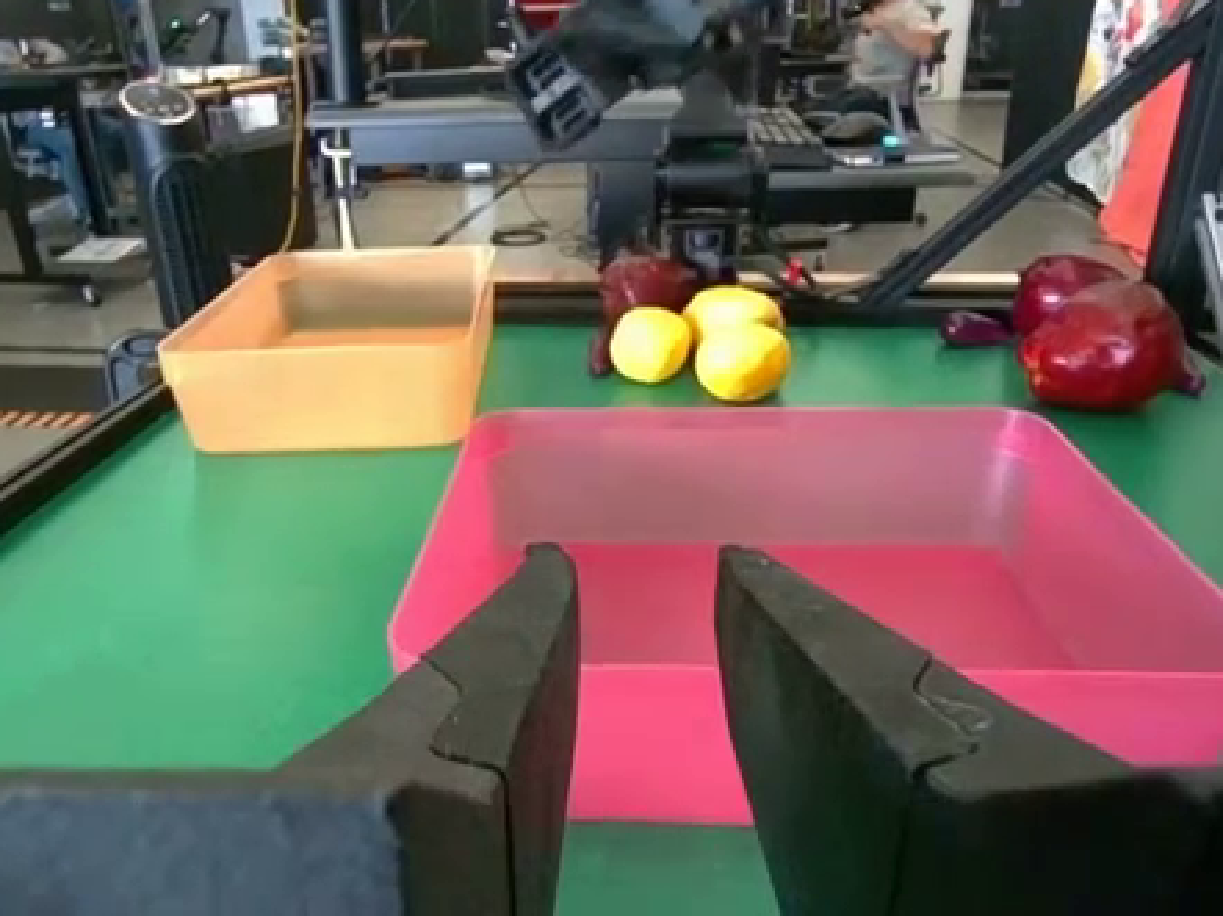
the red fruit at (1102, 358) grasp width: 9.8 cm
the yellow lemon at (648, 347) ↔ the red fruit at (1102, 358) distance: 28.3 cm
depth of the red fruit at (1102, 358): 54.7 cm
